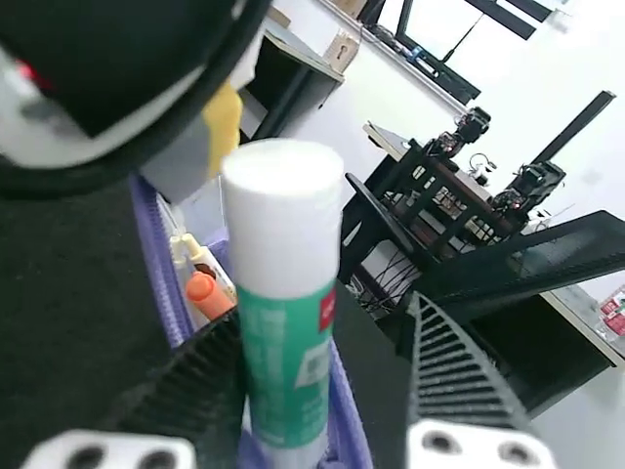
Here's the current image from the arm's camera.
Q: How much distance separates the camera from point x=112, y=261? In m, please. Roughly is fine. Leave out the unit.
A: 0.27
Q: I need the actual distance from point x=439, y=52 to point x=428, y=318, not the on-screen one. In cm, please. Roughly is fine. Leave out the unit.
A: 212
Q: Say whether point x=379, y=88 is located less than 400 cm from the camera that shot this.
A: yes
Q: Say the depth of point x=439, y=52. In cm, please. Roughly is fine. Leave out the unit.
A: 198
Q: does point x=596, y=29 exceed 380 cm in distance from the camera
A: no
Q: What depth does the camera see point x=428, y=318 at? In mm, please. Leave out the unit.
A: 111
